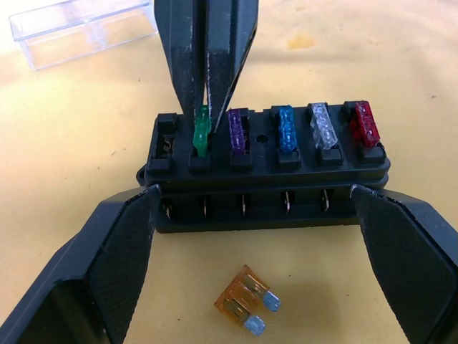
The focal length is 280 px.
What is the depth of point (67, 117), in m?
0.172
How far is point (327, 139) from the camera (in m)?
0.105
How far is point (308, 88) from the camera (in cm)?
16.9
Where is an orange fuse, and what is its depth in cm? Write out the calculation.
Pixel: (247, 302)
Opposite edges: (234, 322), (265, 284)
Apparent span = sqrt((265 - 234)^2 + (322 - 284)^2) = 49 px
Actual span: about 1.7 cm
Distance from the camera = focal length * actual span / apparent span = 280 * 1.7 / 49 = 9.7 cm
